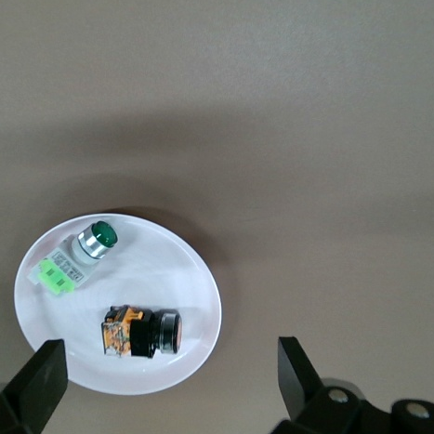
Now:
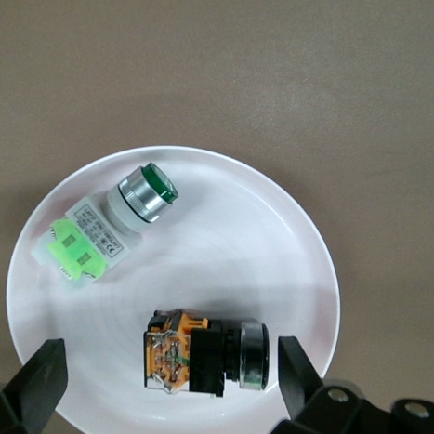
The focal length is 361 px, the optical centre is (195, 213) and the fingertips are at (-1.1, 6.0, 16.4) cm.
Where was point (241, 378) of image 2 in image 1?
[160, 348]
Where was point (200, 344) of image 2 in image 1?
[135, 329]
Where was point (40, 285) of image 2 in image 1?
[36, 293]
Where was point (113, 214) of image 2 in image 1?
[76, 256]
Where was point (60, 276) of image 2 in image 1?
[48, 290]
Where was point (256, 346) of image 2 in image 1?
[170, 328]
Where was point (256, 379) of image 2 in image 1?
[169, 348]
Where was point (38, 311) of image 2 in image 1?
[36, 308]
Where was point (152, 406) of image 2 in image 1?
[113, 364]
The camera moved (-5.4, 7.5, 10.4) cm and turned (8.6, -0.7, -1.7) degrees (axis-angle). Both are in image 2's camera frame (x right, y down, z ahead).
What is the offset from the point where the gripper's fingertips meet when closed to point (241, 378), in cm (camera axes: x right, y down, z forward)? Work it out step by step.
Match in image 1: (160, 348)
Lens distortion: small
Corrected for the turn = (160, 348) rotated by (-8.6, 0.7, 1.7) degrees = (157, 413)
Parallax in x = 157 - 241 = -84 px
Pixels from centre = 157 - 195 = -38 px
Depth = (focal length * move right - pixels from centre * move ahead) / parallax = (361 * (-5.4) - (-38) * 10.4) / (-84) = (-1949.4 - (-395.2)) / (-84) = -1554.2 / (-84) = 18.5 cm
Right of the camera = (x - centre x) * depth / focal length = (241 - 195) * 18.5 / 361 = 2.4 cm
Down from the camera = (y - centre y) * depth / focal length = (378 - 213) * 18.5 / 361 = 8.5 cm
From the fingertips = (right, down, depth) - fingertips = (2.4, 8.5, 18.5) - (-1.1, 6.0, 16.4) = (3.5, 2.5, 2.1) cm
Would the fingertips close on that exact spot? no
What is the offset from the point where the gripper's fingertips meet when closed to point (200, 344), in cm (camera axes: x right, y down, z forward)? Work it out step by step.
Match in image 1: (135, 329)
Lens distortion: small
Corrected for the turn = (135, 329) rotated by (-8.6, 0.7, 1.7) degrees = (131, 390)
Parallax in x = 131 - 200 = -69 px
Pixels from centre = 131 - 195 = -64 px
Depth = (focal length * move right - pixels from centre * move ahead) / parallax = (361 * (-5.4) - (-64) * 10.4) / (-69) = (-1949.4 - (-665.6)) / (-69) = -1283.8 / (-69) = 18.6 cm
Right of the camera = (x - centre x) * depth / focal length = (200 - 195) * 18.6 / 361 = 0.3 cm
Down from the camera = (y - centre y) * depth / focal length = (344 - 213) * 18.6 / 361 = 6.7 cm
From the fingertips = (right, down, depth) - fingertips = (0.3, 6.7, 18.6) - (-1.1, 6.0, 16.4) = (1.4, 0.7, 2.2) cm
Would the fingertips close on that exact spot? no
